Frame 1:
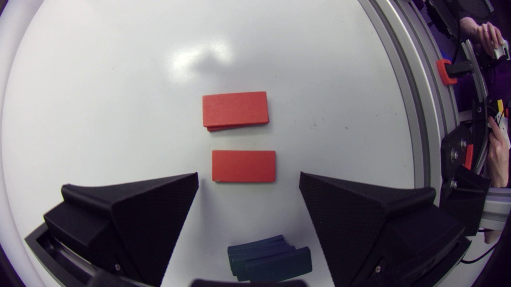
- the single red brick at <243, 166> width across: 2.1 cm.
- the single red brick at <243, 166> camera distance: 11.7 cm.
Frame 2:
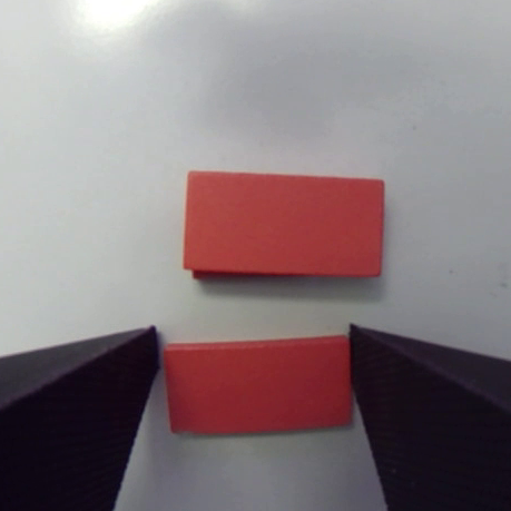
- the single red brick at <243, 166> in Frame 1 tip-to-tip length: 4.2 cm.
